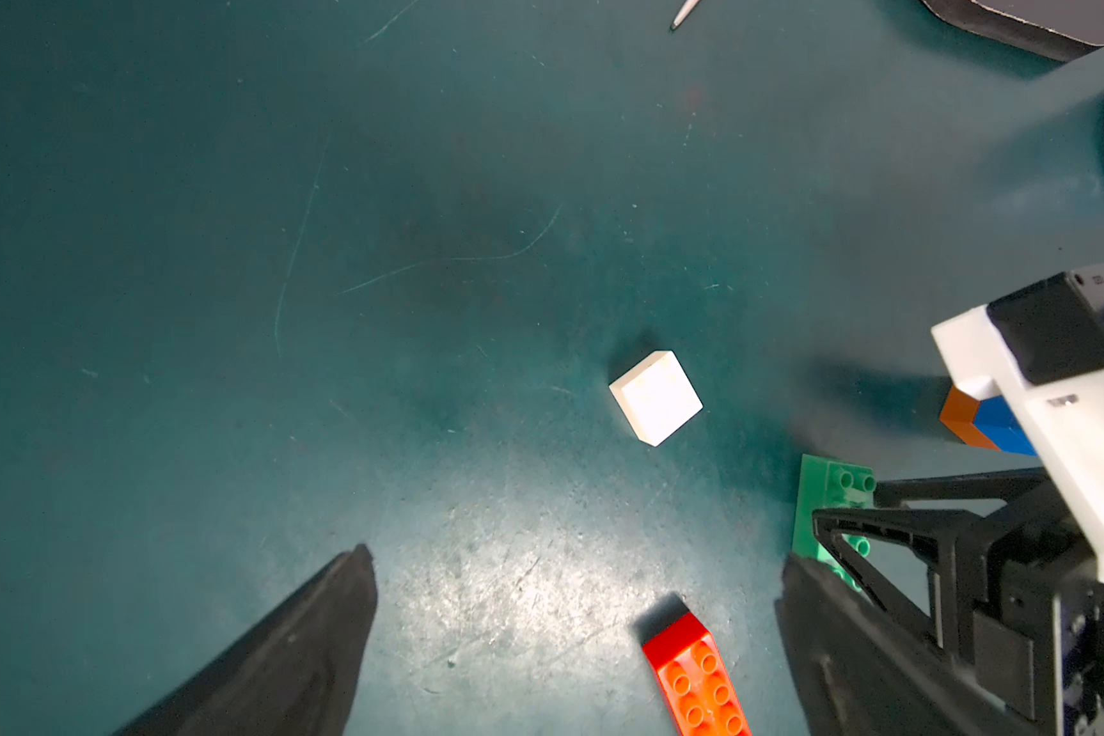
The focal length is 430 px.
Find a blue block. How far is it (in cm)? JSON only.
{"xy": [995, 420], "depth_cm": 24.9}
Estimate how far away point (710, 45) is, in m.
0.24
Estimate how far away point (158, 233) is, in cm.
17.4
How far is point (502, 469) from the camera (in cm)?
20.4
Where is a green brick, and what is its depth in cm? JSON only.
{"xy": [837, 484], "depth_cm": 22.8}
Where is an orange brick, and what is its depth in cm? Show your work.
Pixel: (684, 657)
Edges: (665, 698), (726, 671)
Size in pixels = √((726 − 665)² + (698 − 671)²) = 67 px
Real size ≈ 3.2 cm
Distance from the camera = focal length × real size ÷ size in pixels = 430 × 3.2 ÷ 67 = 20.5 cm
